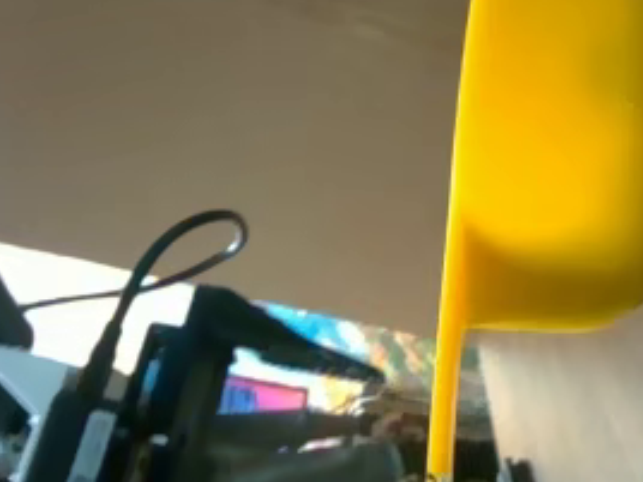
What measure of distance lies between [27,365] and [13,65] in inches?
30.88

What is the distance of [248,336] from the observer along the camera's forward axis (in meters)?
0.35

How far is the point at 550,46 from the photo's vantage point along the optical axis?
98 mm

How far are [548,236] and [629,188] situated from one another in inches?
0.50

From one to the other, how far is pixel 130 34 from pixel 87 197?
0.22 meters

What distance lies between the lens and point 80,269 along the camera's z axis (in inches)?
43.34

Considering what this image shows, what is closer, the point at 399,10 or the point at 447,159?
the point at 399,10

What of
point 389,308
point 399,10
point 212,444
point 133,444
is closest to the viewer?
point 133,444

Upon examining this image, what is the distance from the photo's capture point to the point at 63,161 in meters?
1.04

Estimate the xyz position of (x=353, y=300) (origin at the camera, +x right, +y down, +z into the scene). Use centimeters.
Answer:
(4.9, 8.2, 107.6)

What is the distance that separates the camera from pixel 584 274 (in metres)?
0.10

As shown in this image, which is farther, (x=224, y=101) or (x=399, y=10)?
(x=224, y=101)

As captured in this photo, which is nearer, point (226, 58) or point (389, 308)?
point (226, 58)

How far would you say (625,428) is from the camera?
50.1cm

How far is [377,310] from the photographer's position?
3.540ft

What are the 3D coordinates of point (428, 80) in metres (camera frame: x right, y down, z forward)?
(0.134, -0.198, 0.948)

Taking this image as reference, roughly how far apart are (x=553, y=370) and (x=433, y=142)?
388 millimetres

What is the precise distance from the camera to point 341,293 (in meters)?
1.07

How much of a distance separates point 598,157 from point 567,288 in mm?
18

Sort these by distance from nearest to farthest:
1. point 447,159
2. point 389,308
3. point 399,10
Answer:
point 399,10 < point 447,159 < point 389,308

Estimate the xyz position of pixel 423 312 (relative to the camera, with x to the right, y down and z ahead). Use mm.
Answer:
(145, 99, 1075)

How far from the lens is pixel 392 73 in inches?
37.44

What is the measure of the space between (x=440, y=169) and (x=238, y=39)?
292 mm
